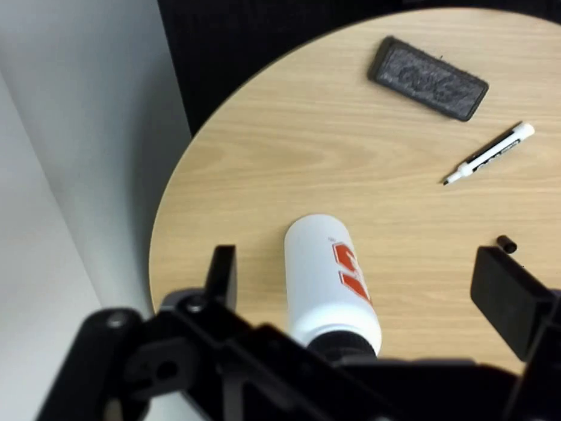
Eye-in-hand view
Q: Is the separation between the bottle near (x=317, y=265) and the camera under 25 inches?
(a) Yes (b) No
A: (a) Yes
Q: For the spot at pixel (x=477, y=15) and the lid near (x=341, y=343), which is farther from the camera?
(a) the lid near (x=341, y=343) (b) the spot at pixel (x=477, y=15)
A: (b) the spot at pixel (x=477, y=15)
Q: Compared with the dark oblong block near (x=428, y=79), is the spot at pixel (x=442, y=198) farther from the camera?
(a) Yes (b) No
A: (a) Yes
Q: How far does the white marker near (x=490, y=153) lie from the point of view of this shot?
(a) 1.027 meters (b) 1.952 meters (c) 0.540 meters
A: (c) 0.540 meters
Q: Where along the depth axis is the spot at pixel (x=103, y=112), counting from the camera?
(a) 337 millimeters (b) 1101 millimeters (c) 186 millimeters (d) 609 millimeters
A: (d) 609 millimeters
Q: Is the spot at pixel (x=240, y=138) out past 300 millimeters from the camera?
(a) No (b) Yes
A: (b) Yes
